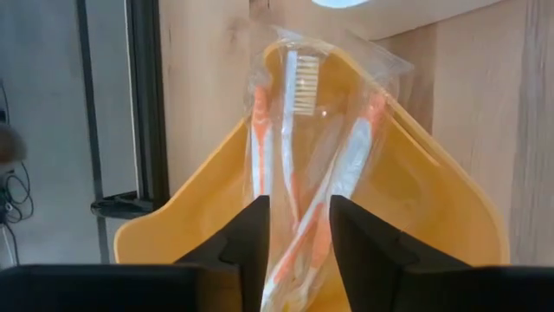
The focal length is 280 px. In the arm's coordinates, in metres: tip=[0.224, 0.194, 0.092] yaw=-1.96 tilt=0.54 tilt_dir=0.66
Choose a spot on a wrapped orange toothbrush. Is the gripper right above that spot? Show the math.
Wrapped orange toothbrush: pixel (288, 156)
Where the gripper would land: (359, 173)
Gap right in the image ≈ -0.019 m
Gap up in the image ≈ 0.017 m
Image right, in the arm's axes = (cos(yaw), sin(yaw)) = (cos(-1.96), sin(-1.96)) = (-0.379, -0.925)
Image up, in the arm's axes = (-sin(yaw), cos(yaw)) = (0.925, -0.379)
Move = gap right × image right + gap up × image up = -0.019 × (-0.379, -0.925) + 0.017 × (0.925, -0.379) = (0.023, 0.011) m
Target = tip + move = (0.224, 0.194) + (0.023, 0.011) = (0.247, 0.205) m
Distance to move = √(0.023² + 0.011²) = 0.025 m
Lined up (within 0.02 m)? 0.025 ≥ 0.02, so no
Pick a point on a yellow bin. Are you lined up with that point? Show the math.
Yellow bin: pixel (173, 216)
Where the gripper would land: (359, 173)
Gap right in the image ≈ -0.121 m
Gap up in the image ≈ -0.031 m
Image right, in the arm's axes = (cos(yaw), sin(yaw)) = (cos(-1.96), sin(-1.96)) = (-0.379, -0.925)
Image up, in the arm's axes = (-sin(yaw), cos(yaw)) = (0.925, -0.379)
Move = gap right × image right + gap up × image up = -0.121 × (-0.379, -0.925) + (-0.031) × (0.925, -0.379) = (0.017, 0.124) m
Target = tip + move = (0.224, 0.194) + (0.017, 0.124) = (0.241, 0.318) m
Distance to move = √(0.017² + 0.124²) = 0.125 m
Lined up (within 0.02 m)? 0.125 ≥ 0.02, so no
